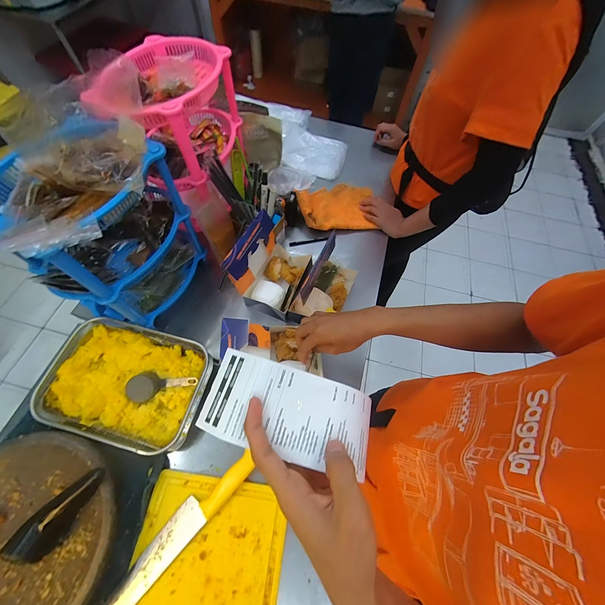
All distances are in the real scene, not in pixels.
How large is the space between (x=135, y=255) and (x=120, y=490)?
443mm

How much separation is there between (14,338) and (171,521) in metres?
1.53

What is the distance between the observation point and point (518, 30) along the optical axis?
0.42m

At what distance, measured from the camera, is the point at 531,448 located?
20.9cm

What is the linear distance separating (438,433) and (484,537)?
0.10 meters

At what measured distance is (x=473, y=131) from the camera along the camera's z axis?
1.705 feet

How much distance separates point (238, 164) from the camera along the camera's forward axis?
64.2 centimetres

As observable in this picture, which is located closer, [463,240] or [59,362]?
[59,362]

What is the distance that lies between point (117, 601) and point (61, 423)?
0.976ft

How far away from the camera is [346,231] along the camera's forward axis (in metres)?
0.77

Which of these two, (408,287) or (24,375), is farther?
(408,287)

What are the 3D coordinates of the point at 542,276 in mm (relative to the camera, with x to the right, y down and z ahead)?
(1577, -172, 1730)

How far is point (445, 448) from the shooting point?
0.906 ft

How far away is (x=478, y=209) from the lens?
0.76m

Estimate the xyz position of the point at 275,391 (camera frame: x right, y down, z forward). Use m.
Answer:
(-0.025, 0.083, 0.248)

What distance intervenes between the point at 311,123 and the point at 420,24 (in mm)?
1316

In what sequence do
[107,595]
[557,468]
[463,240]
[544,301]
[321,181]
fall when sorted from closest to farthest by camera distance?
[557,468] < [544,301] < [107,595] < [321,181] < [463,240]

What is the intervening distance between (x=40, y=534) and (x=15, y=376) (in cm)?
132.7

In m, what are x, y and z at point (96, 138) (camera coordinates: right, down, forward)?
(-0.341, -0.272, 0.437)

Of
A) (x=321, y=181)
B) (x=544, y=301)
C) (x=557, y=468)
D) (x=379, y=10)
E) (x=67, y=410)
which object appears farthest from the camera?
(x=379, y=10)

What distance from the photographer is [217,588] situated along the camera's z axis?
16.67 inches

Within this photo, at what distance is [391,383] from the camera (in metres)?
1.45

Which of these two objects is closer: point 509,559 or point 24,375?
point 509,559
